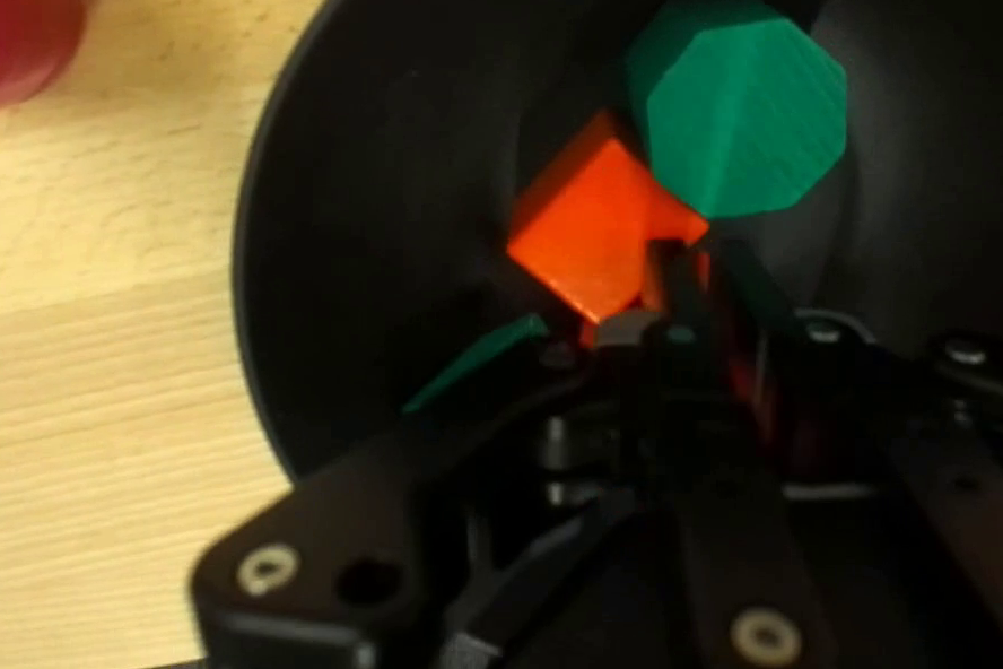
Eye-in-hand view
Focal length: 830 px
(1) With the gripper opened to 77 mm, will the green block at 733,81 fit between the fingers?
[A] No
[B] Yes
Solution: [B] Yes
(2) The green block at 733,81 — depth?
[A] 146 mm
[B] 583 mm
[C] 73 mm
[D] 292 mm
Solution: [A] 146 mm
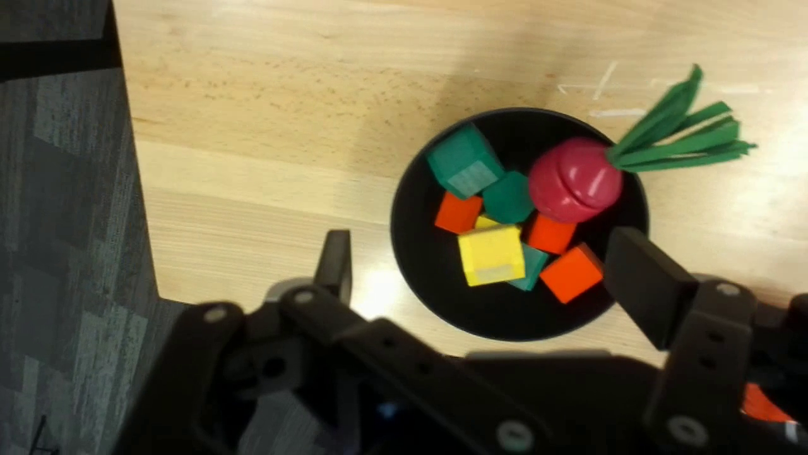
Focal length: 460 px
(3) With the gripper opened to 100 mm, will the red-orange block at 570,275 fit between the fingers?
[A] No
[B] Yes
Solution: [B] Yes
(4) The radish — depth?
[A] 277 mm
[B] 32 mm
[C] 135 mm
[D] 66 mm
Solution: [A] 277 mm
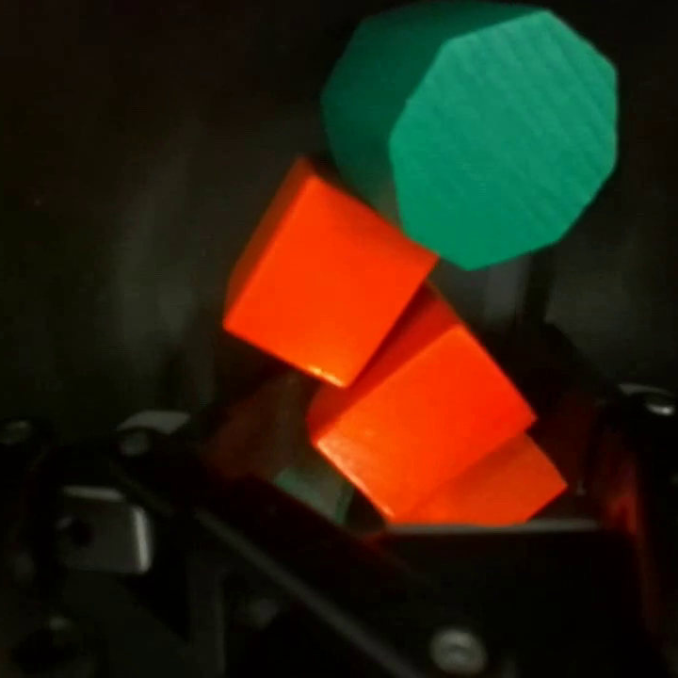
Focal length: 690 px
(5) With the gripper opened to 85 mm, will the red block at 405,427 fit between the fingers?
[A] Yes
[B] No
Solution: [A] Yes
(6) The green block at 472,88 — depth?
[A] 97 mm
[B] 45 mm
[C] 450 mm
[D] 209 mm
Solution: [A] 97 mm
